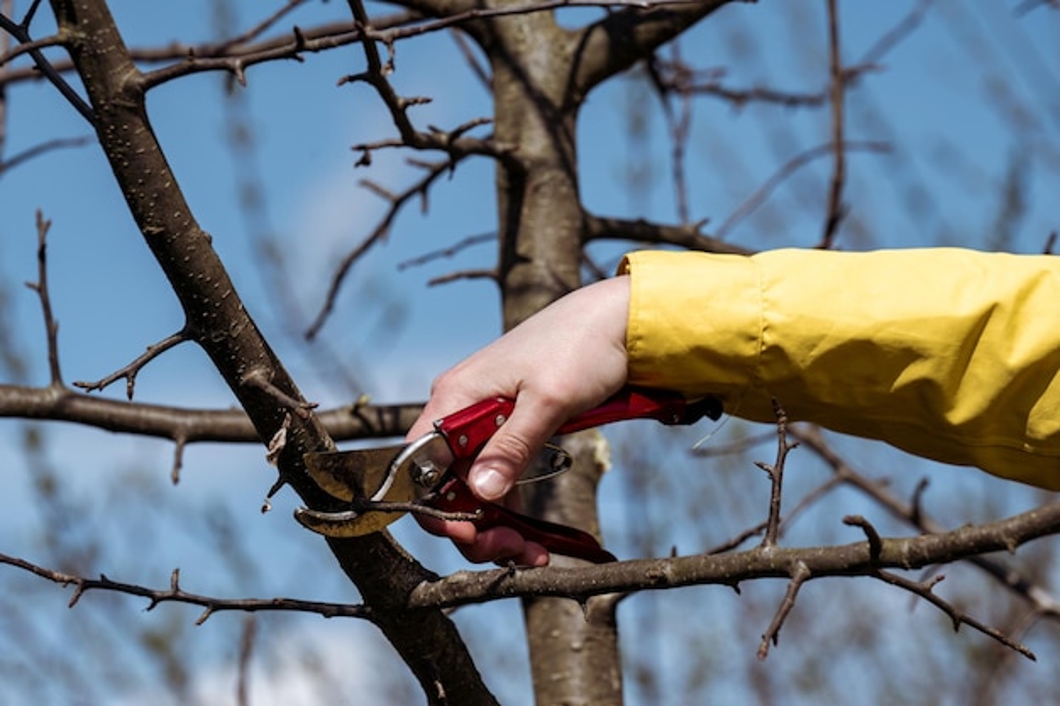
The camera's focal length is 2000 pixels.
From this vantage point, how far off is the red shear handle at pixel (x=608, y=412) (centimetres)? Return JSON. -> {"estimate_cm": 94.1}
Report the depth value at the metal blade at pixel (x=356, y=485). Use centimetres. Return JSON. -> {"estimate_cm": 87.8}
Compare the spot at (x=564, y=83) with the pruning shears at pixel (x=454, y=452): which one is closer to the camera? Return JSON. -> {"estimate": "pruning shears at pixel (x=454, y=452)"}
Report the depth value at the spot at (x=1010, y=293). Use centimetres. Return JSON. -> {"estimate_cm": 96.0}
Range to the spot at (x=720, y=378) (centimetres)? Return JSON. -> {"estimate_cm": 95.4}
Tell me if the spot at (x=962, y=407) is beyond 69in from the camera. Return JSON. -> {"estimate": false}
